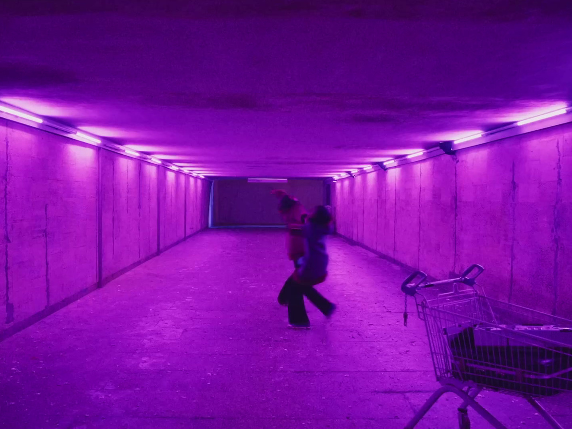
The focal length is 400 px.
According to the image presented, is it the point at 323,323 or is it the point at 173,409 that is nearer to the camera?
the point at 173,409

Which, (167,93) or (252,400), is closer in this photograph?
(252,400)

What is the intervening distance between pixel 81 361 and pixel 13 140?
3112 millimetres

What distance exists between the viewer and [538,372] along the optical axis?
2351mm

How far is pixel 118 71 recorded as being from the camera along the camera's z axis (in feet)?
12.1

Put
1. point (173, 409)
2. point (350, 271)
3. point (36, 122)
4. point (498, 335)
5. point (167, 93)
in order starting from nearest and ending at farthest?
point (498, 335) < point (173, 409) < point (167, 93) < point (36, 122) < point (350, 271)

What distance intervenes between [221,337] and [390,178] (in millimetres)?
8831

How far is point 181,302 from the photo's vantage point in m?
6.92

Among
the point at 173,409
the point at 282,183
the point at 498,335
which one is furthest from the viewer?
the point at 282,183

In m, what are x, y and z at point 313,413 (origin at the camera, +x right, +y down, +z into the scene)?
(0.23, 1.67, 3.35)

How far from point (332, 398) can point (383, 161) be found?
9.71 m

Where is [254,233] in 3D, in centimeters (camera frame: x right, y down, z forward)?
(-164, 100, 2083)

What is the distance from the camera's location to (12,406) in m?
3.38

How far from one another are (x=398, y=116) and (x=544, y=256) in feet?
8.88

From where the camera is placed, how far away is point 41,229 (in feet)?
19.4

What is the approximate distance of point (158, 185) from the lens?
12827 mm

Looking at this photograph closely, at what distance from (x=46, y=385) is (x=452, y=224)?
294 inches

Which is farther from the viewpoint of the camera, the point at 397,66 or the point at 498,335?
the point at 397,66

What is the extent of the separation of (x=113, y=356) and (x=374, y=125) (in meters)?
4.98

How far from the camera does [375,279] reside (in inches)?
365

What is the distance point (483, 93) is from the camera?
452cm

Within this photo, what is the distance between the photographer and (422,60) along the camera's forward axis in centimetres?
349

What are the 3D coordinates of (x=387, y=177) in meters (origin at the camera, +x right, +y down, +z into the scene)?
(3.22, -1.16, 12.79)
